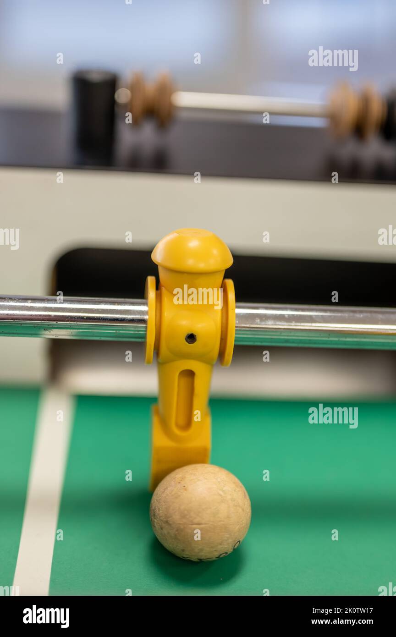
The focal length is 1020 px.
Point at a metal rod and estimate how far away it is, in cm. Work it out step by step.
Location: (248, 104)
Edge pixels: (170, 98), (327, 109)
Size in the image = sqrt((327 - 170)^2 + (109 - 98)^2) = 157 px
Real size ≈ 8.5 cm
Distance = focal length * real size / size in the image = 1020 * 8.5 / 157 = 55.2 cm
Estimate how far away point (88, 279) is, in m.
0.51
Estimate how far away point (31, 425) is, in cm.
44.4
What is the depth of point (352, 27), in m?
0.67
